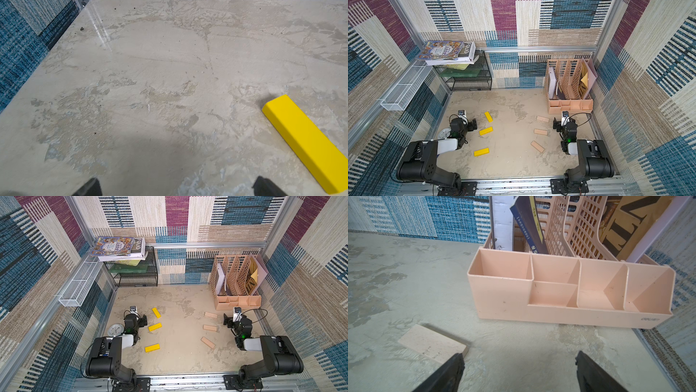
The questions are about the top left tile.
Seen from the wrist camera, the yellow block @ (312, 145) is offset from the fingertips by 13 centimetres right.
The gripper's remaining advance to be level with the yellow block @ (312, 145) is 6 centimetres.
